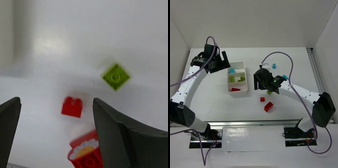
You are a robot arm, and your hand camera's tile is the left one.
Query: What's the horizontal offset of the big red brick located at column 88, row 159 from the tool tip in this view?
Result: Roughly 4 cm to the right.
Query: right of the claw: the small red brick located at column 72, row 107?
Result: Yes
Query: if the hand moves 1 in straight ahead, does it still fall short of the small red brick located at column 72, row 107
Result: Yes
